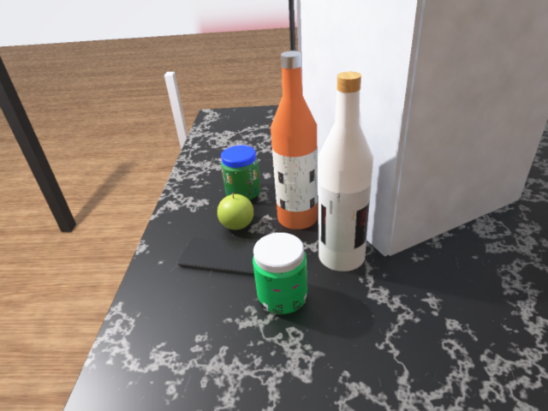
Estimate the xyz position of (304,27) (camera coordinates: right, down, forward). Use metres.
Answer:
(0.050, -0.295, 0.665)

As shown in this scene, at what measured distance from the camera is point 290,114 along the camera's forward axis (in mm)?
618

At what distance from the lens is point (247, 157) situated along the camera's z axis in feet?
2.52

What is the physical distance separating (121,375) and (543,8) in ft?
2.40

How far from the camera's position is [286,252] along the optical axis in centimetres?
54.0

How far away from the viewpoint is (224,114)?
119.3 cm

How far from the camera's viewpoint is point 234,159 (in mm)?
765

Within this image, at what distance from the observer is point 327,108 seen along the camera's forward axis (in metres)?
0.68

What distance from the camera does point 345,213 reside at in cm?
57.3

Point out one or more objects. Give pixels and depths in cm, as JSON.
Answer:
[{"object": "jar", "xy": [280, 272], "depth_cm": 52.8}, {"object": "bottle", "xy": [344, 181], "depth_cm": 54.2}]

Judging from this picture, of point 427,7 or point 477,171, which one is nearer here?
point 427,7

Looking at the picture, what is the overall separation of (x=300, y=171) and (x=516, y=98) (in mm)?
342

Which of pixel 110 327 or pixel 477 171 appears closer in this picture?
pixel 110 327

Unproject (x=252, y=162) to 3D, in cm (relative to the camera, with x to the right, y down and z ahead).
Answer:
(-4.2, -8.4, 77.6)

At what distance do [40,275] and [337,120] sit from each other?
1493 mm

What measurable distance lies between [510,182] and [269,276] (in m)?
0.48

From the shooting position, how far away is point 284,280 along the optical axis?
53.3 centimetres

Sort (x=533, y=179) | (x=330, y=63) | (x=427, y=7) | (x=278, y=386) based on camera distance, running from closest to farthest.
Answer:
(x=427, y=7)
(x=278, y=386)
(x=330, y=63)
(x=533, y=179)
